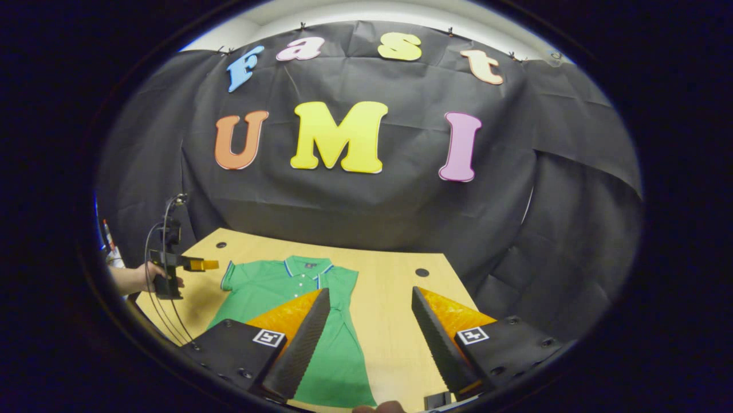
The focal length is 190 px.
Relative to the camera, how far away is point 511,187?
2.059ft

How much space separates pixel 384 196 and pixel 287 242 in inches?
18.97

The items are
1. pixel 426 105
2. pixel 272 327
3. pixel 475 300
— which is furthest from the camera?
pixel 475 300

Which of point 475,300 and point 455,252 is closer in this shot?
point 455,252

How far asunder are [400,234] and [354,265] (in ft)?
0.777

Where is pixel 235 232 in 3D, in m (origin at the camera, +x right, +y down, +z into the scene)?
(-0.675, 0.123, 0.762)

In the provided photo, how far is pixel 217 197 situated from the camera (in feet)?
2.235

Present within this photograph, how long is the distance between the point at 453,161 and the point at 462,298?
0.554 meters

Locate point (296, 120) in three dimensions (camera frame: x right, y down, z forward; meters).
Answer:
(-0.276, -0.400, 0.596)

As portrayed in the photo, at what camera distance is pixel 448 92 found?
53.6cm

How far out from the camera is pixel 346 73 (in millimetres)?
533

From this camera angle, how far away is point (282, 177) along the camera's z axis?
0.668 m

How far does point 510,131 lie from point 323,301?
2.998 feet

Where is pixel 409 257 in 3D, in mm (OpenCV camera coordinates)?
(177, 219, 739)

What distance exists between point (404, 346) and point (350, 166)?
0.663m

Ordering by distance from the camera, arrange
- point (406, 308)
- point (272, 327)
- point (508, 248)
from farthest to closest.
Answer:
point (508, 248) > point (406, 308) > point (272, 327)

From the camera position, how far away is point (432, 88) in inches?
21.19

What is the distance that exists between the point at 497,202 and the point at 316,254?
81.1 cm

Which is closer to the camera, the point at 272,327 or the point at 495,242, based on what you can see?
the point at 272,327

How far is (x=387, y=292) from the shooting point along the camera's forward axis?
52.6 cm

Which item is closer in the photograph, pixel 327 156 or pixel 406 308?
pixel 406 308

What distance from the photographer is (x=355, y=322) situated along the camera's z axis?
15.63 inches

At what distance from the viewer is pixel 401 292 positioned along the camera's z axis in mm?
527
